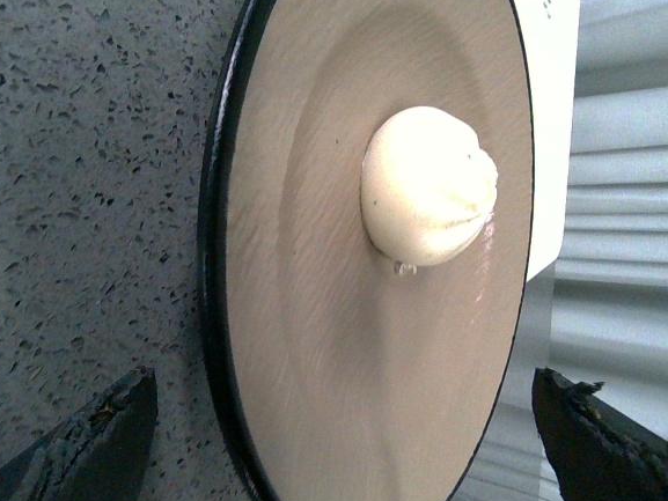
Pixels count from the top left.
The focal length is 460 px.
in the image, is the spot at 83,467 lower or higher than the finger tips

lower

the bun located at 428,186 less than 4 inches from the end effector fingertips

yes

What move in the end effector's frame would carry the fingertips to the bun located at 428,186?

1.3 inches to the right; 0.9 inches up; 2.6 inches forward

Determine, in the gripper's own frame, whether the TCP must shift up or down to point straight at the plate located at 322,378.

down

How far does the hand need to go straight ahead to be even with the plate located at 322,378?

about 1.5 inches

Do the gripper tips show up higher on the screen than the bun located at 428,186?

no

